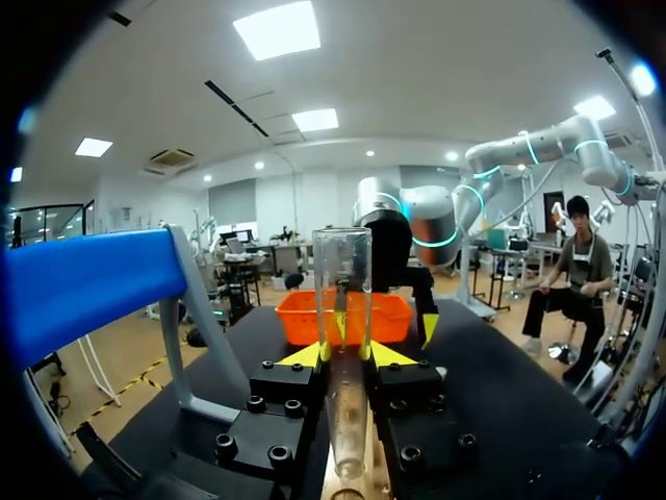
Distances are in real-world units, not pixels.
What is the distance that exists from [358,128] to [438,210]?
11.402 feet

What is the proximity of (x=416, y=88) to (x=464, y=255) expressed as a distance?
2050 millimetres

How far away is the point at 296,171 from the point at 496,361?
554.1 cm

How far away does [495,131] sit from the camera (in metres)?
2.629

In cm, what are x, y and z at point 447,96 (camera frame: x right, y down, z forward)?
(129.9, -204.8, 196.0)

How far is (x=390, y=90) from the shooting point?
1998 millimetres

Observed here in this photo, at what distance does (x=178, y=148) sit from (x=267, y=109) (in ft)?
5.725

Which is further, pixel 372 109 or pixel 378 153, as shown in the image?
pixel 378 153

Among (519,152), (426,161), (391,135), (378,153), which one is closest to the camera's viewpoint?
(519,152)

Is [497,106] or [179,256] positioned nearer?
[179,256]

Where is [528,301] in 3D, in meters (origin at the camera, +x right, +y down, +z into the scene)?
(2.525, 0.561, 2.210)

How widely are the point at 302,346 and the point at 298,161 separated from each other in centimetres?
464.9

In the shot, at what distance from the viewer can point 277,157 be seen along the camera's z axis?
154.39 inches

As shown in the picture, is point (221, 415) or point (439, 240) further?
point (439, 240)

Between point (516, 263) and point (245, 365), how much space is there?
3.556m

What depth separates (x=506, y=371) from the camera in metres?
0.277

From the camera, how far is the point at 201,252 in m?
2.410

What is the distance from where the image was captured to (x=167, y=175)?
132.51 inches

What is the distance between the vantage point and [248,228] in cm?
539.1

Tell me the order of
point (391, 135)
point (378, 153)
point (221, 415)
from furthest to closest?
point (378, 153)
point (391, 135)
point (221, 415)

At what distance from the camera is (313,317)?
17.13 inches

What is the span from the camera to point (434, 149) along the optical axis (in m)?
3.783

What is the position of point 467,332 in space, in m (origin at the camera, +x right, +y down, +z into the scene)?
(0.295, 0.172, 0.447)
